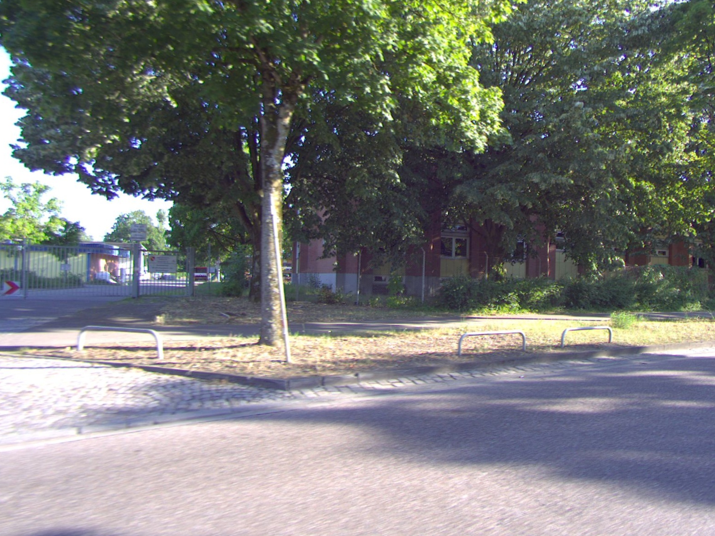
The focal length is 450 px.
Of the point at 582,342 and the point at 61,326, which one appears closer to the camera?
the point at 582,342

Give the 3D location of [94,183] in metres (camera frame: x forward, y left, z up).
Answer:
(18.03, 9.98, 3.09)

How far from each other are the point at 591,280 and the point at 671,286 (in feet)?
21.3

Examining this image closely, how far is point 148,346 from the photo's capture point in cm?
783

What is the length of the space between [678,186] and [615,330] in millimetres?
10828

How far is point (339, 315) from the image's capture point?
44.5ft

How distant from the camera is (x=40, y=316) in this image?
11.6m

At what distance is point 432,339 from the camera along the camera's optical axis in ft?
30.1

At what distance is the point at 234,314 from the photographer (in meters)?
12.5

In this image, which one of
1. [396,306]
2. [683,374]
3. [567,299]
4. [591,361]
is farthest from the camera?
[567,299]

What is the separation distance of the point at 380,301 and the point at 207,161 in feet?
25.7

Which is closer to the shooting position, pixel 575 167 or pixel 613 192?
pixel 575 167

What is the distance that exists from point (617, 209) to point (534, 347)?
1063 cm

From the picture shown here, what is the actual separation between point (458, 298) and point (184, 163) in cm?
1007

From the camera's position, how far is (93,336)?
902cm

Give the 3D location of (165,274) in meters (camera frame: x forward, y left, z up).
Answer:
(21.20, 8.63, -0.27)

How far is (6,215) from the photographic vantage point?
29.3 m

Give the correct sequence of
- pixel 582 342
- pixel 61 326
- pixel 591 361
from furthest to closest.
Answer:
pixel 61 326
pixel 582 342
pixel 591 361

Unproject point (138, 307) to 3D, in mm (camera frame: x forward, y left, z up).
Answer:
(13930, 6457, -1116)

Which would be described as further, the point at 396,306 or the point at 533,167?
the point at 396,306

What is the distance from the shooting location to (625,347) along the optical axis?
9.04 meters

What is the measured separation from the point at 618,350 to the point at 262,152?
7.91 metres

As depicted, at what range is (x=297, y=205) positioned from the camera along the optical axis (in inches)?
625
